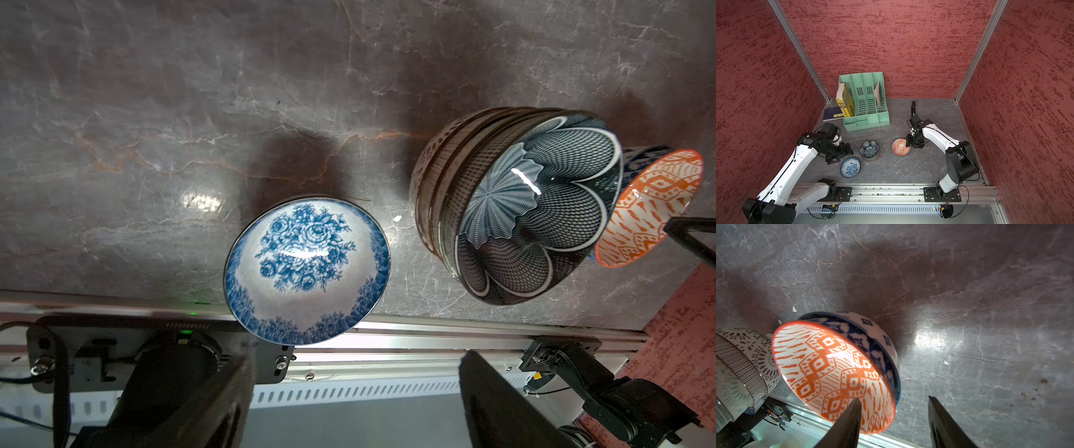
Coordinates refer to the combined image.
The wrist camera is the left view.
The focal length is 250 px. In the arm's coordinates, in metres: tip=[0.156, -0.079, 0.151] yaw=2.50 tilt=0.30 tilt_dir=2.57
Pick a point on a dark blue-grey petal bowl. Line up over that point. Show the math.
Dark blue-grey petal bowl: at (542, 216)
Where the gripper would land: (308, 219)
Gap right in the picture ≈ 0.166 m
Gap up in the picture ≈ 0.008 m
Picture right, in the arm's axes = (cos(yaw), sin(yaw)) = (cos(2.50), sin(2.50)) = (-0.801, 0.598)
Picture up, in the arm's axes = (-sin(yaw), cos(yaw)) = (-0.598, -0.801)
Move = gap right × picture right + gap up × picture up = 0.166 × (-0.801, 0.598) + 0.008 × (-0.598, -0.801) = (-0.138, 0.093) m
Goal = tip + move = (0.156, -0.079) + (-0.138, 0.093) = (0.018, 0.014) m
Length of the move = √((-0.138)² + 0.093²) = 0.166 m
Lined up already (within 0.02 m)? 0.166 ≥ 0.02, so no
